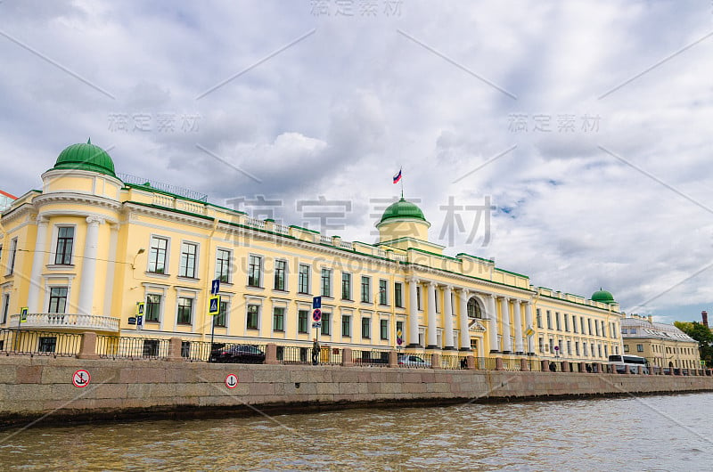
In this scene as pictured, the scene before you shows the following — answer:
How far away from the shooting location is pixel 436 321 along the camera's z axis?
157 ft

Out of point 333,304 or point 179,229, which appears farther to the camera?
point 333,304

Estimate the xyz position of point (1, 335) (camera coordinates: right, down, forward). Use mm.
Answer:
(-19422, 5434, 29172)

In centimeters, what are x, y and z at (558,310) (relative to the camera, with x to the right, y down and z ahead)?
(2580, 951, 6819)

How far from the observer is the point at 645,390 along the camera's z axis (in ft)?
164

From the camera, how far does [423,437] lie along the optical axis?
1694 cm

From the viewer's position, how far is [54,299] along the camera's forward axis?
2808cm

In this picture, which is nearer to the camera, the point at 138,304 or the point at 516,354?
the point at 138,304

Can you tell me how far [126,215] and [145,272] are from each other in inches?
139

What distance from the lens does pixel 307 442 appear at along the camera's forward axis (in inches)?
609

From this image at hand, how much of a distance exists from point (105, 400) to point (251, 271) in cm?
1791

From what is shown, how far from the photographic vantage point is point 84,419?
687 inches

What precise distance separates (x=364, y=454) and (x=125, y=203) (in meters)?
22.4

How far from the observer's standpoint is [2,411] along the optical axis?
16047mm

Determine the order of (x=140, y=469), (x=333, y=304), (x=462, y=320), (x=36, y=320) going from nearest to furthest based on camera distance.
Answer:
1. (x=140, y=469)
2. (x=36, y=320)
3. (x=333, y=304)
4. (x=462, y=320)

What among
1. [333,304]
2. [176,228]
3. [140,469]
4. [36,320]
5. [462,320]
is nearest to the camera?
[140,469]

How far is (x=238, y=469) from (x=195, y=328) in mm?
20899

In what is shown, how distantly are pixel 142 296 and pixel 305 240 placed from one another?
12.8 meters

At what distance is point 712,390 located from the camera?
207ft

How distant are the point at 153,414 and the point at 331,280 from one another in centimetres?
2265

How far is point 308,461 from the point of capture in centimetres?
1281

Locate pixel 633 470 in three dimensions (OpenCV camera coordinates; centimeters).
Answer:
(661, 561, 1275)

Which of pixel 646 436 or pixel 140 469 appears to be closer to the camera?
pixel 140 469
